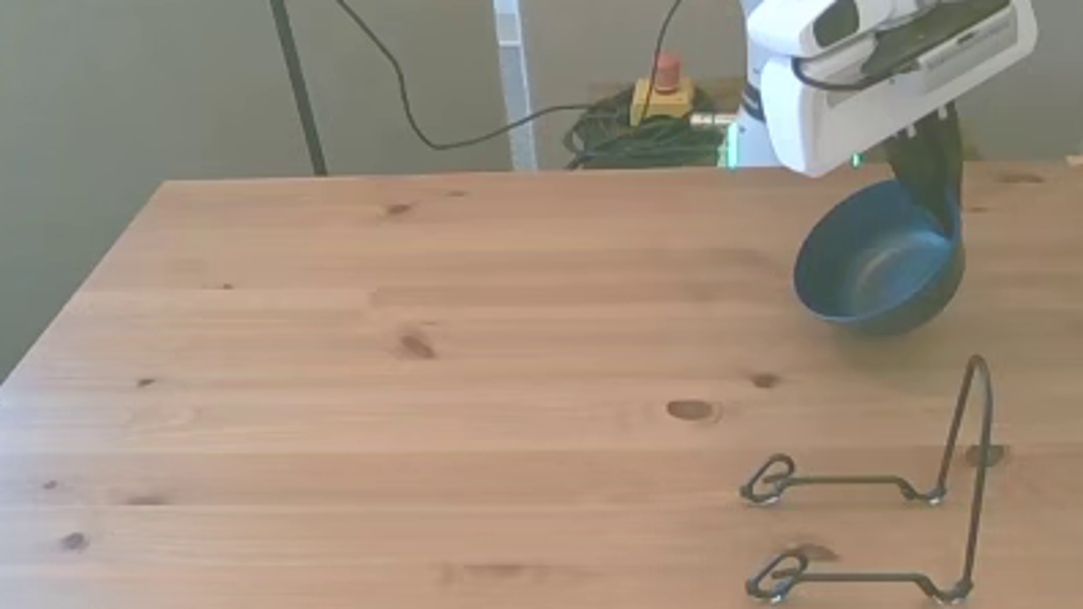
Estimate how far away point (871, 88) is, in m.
0.672
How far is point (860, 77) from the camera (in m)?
0.669
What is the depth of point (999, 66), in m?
0.707
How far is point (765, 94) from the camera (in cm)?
67.1
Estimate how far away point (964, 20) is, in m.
0.686
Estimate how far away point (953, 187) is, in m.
0.734
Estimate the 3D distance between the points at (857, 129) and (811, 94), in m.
0.046
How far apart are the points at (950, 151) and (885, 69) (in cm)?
8.8
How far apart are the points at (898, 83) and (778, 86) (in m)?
0.083
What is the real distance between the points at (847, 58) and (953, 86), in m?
0.094
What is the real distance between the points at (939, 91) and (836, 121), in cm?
7.9
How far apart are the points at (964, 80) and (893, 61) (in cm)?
5.8
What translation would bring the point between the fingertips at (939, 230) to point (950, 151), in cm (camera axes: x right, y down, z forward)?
-0.2, -5.3, -3.4
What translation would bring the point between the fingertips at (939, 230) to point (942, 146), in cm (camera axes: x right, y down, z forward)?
-0.9, -5.6, -3.9
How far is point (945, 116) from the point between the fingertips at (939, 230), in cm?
8.9
